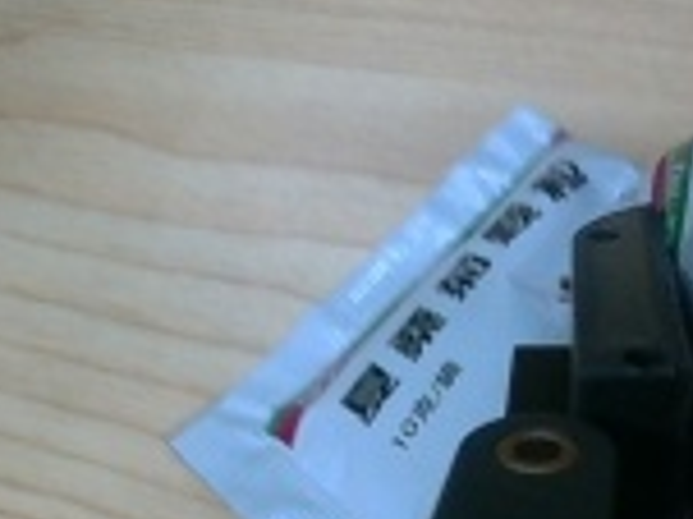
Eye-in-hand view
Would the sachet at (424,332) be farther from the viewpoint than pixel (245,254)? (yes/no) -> no
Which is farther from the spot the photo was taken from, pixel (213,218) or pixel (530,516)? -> pixel (213,218)
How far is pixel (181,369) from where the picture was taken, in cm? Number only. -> 14.9
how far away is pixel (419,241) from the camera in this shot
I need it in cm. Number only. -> 14.1
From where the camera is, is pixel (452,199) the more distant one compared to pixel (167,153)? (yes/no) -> no
